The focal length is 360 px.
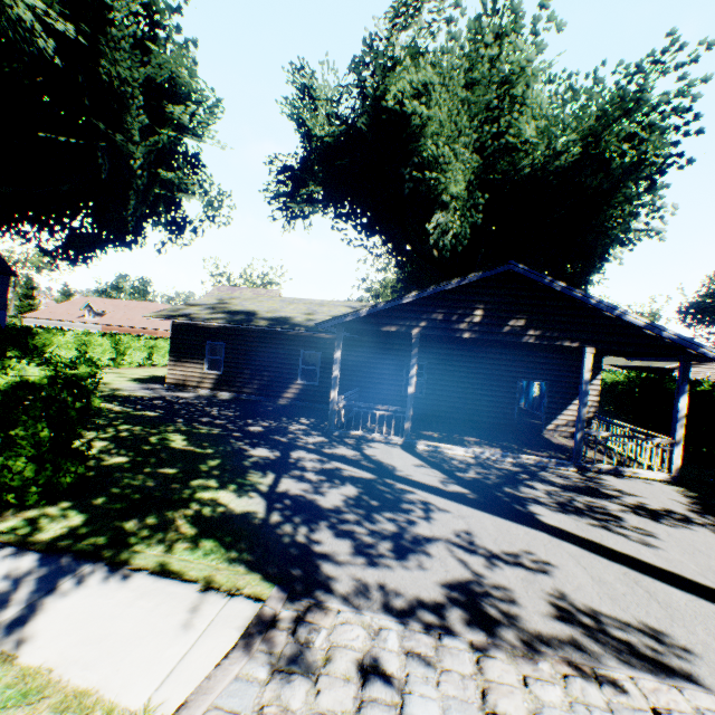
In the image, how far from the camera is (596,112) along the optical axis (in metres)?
16.7

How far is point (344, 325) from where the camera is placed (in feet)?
38.5

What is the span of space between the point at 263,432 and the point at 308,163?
23.7m

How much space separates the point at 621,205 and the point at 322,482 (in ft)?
62.6

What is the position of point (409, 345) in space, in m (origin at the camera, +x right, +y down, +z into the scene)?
(2.37, -0.53, 16.30)

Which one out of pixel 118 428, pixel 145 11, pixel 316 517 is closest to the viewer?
pixel 316 517

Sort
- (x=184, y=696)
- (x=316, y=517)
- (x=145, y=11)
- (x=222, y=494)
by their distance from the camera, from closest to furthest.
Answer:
(x=184, y=696), (x=316, y=517), (x=222, y=494), (x=145, y=11)

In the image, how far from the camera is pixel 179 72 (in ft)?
66.0

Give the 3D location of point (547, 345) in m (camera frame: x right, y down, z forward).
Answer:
(6.06, -0.37, 11.38)

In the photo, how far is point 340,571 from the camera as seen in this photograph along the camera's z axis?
4.59m

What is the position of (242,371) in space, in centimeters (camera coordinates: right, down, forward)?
(-569, 69, 1777)

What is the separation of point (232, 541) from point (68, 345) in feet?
84.4

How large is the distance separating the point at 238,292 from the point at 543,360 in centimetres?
4968

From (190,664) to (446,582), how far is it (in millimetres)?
3007

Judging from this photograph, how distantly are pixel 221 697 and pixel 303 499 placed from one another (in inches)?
152

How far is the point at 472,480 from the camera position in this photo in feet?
28.3

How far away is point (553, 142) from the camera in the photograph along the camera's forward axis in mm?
18094

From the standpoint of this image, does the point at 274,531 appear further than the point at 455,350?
No

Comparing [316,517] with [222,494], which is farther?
[222,494]

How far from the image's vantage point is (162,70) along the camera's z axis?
1911cm

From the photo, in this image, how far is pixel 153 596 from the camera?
12.2 ft

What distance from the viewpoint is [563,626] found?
3992 millimetres

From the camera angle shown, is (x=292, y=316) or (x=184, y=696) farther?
(x=292, y=316)
